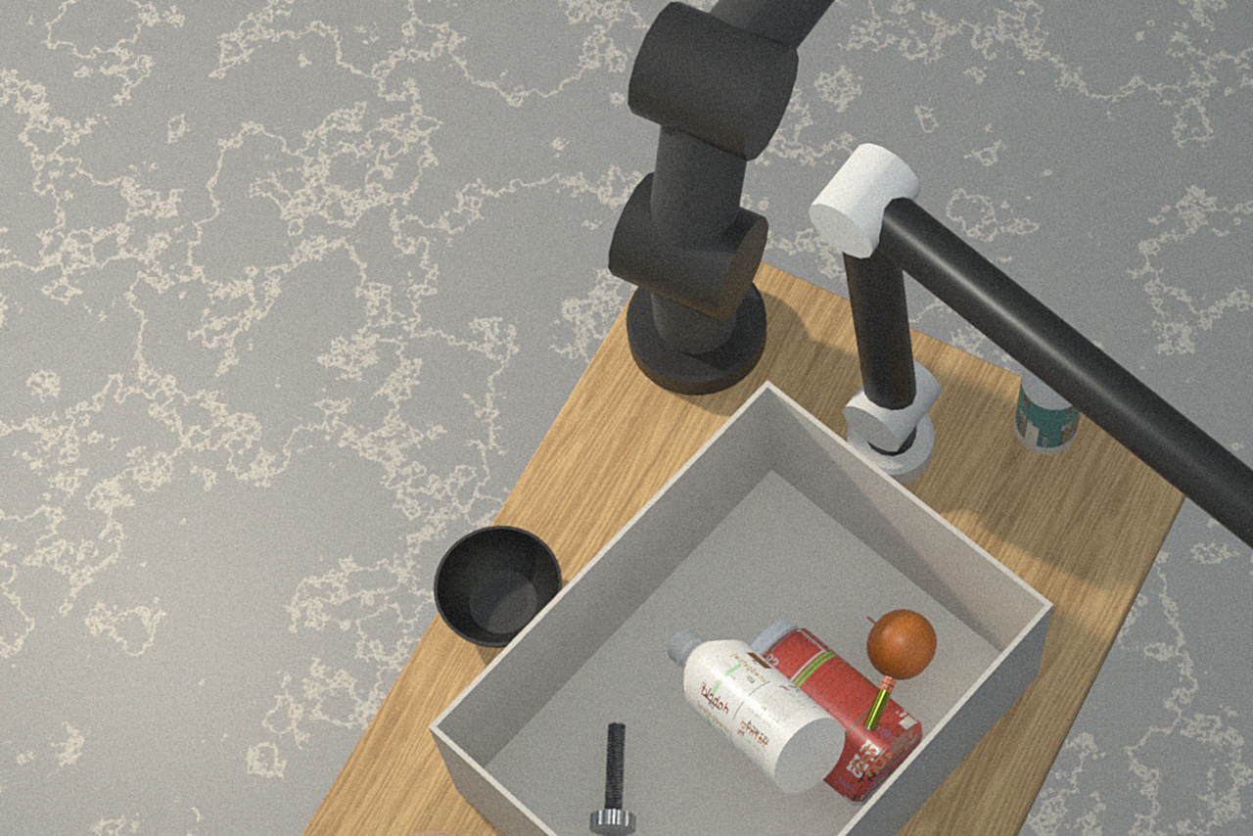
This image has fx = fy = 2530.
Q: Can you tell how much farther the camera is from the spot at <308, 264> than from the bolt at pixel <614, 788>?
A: About 1.09 meters further away.
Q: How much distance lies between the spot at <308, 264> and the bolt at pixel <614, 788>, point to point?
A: Just about 1.26 meters.
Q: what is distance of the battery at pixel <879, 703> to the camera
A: Its depth is about 2.03 meters.
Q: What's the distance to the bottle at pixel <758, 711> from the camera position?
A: Around 1.97 meters.
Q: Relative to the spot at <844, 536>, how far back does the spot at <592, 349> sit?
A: The gap is 0.90 meters.
